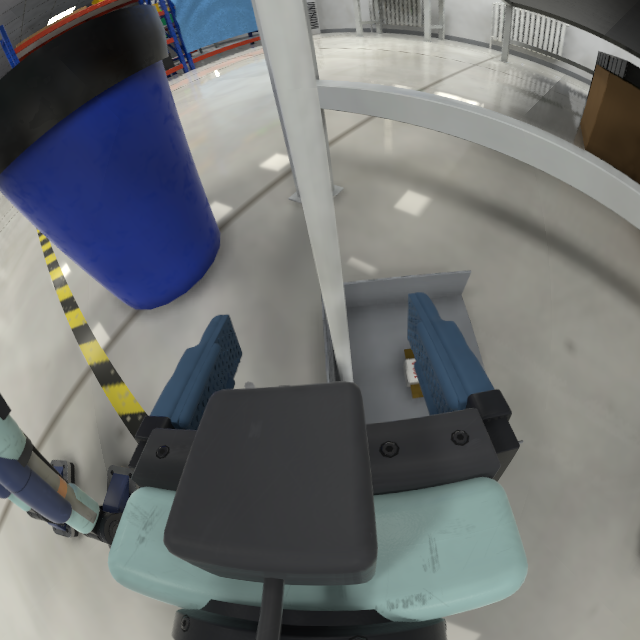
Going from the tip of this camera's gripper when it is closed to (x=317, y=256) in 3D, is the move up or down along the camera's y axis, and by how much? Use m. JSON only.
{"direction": "up", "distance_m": 0.044}

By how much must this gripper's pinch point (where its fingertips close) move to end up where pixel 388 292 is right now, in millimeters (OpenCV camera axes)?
(111, -48, 309)

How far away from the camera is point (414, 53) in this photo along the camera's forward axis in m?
1.750

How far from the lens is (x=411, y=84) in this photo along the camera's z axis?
3.782 feet

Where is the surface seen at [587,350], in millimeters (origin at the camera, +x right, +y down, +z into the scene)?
(499, 57, 389)

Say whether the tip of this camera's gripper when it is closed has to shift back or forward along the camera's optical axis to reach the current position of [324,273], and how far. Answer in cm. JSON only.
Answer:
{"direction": "forward", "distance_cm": 4.4}

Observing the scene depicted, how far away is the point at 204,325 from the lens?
1.726ft

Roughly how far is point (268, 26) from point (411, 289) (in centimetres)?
43.1

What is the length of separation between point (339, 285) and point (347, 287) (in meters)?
0.237

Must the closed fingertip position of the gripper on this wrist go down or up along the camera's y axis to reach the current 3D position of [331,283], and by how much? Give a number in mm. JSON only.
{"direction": "up", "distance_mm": 29}

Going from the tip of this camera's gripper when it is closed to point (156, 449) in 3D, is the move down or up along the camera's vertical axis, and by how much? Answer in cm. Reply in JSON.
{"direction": "down", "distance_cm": 3.4}

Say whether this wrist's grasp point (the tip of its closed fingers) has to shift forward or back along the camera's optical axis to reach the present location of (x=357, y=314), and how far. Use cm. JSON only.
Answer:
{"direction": "forward", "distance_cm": 33.2}

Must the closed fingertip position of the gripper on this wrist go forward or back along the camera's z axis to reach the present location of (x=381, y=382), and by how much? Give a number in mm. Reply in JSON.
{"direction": "forward", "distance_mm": 267}

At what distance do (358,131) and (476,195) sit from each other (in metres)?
0.479

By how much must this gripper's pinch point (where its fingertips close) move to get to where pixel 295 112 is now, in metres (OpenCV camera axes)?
(-0.010, -0.092, -0.054)

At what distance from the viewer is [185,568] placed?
0.134ft

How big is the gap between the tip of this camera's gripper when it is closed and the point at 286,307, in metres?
0.369

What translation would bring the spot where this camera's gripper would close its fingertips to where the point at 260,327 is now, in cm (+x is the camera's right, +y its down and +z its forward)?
(-10.4, 1.0, 34.9)

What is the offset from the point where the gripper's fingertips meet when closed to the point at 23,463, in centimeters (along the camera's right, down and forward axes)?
(-33.1, 15.7, 2.2)

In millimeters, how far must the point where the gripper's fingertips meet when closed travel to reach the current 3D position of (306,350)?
319
